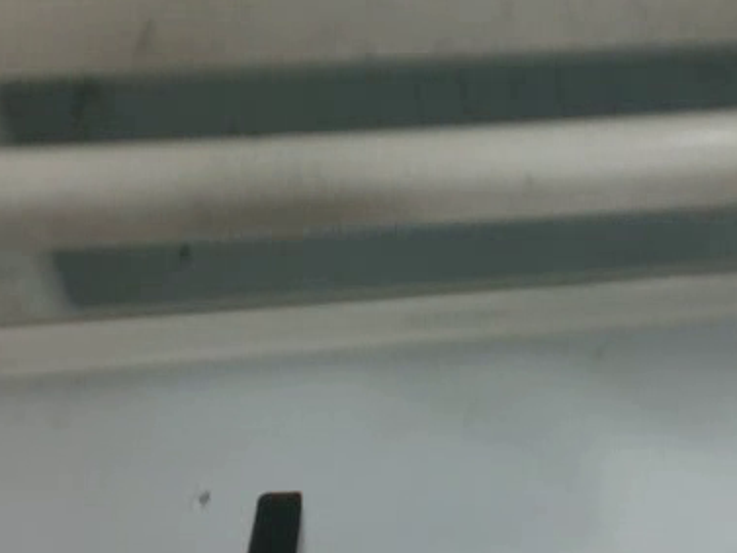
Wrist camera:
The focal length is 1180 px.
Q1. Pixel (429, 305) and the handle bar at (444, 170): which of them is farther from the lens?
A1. pixel (429, 305)

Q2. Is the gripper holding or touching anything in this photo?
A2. The gripper does not appear to be holding anything, although contact cannot be judged with certainty.

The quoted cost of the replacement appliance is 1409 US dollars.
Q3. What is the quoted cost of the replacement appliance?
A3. 1409 US dollars

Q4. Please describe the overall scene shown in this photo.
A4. The photo is a blurry close-up of a pale, smooth surface with a long, light-coloured bar running across it. Dark grey-green bands lie above and below the bar. A small dark speck and the tip of a black object are visible near the bottom.

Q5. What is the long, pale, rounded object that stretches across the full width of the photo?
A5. A bar, possibly a handle

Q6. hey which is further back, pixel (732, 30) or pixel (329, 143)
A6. pixel (732, 30)

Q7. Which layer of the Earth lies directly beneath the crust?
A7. The mantle

